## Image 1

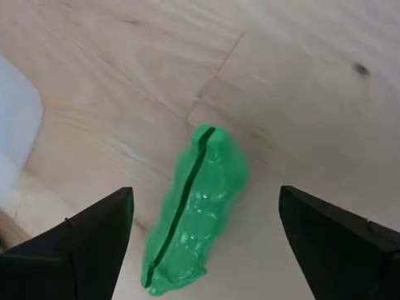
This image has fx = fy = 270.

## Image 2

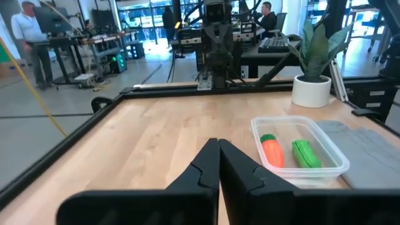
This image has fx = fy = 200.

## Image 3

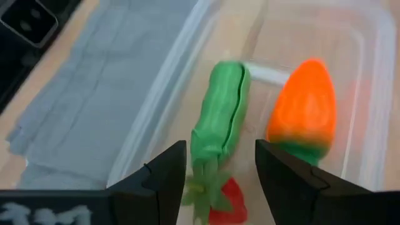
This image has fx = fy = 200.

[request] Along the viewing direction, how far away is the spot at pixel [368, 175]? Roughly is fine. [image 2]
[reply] 314 millimetres
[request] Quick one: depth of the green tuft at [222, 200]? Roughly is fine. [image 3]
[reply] 124 millimetres
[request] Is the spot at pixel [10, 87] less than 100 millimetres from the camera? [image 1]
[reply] no
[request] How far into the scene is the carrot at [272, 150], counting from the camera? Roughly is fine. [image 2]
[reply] 345 millimetres
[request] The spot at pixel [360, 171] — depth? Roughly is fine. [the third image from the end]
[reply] 117 millimetres
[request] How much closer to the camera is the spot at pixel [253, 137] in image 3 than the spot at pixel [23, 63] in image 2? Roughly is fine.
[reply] 4520 millimetres
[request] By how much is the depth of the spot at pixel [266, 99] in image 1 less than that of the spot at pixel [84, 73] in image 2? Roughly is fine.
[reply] 4291 millimetres
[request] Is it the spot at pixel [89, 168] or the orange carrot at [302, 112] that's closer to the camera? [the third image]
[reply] the orange carrot at [302, 112]
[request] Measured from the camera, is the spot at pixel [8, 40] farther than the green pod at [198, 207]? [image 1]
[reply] yes
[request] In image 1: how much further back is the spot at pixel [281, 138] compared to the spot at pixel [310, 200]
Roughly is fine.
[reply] 31 millimetres
